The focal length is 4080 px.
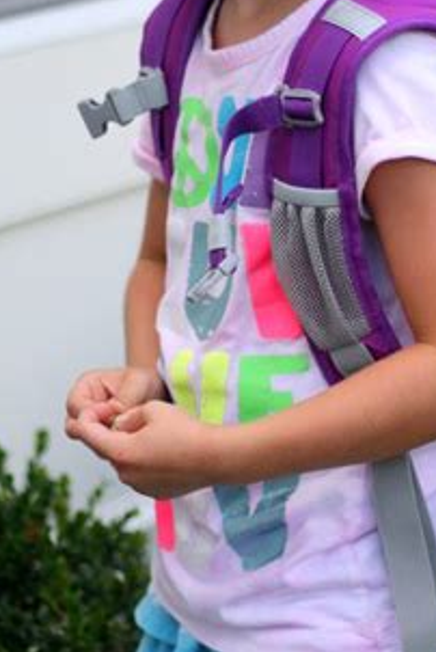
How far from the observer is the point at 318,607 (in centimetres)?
389

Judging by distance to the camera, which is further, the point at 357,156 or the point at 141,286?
the point at 141,286

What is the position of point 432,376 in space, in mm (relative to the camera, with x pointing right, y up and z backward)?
(192, -45, -3656)

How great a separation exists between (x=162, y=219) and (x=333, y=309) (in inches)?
27.8

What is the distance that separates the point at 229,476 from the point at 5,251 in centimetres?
301

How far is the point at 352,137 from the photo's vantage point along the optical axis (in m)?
3.69

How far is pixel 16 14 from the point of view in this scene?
272 inches

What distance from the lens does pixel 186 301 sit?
157 inches

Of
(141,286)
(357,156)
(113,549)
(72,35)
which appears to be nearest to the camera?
(357,156)

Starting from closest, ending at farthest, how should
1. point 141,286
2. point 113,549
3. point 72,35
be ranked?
1. point 141,286
2. point 113,549
3. point 72,35

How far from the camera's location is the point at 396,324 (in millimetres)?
3841

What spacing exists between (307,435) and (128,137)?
3429 mm

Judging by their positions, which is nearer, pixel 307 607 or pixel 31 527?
pixel 307 607

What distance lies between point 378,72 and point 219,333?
37 cm

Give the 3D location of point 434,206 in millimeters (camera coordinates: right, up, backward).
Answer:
(193, 107, -3637)

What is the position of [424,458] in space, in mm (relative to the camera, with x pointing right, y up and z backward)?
(199, -128, -3949)

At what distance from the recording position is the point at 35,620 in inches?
197

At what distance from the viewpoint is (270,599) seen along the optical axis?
3905mm

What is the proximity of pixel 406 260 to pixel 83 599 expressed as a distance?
160 centimetres

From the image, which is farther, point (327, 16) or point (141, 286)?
point (141, 286)

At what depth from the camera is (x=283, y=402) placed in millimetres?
3864

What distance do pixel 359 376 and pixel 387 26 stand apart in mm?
317

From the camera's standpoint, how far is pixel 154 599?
13.9ft
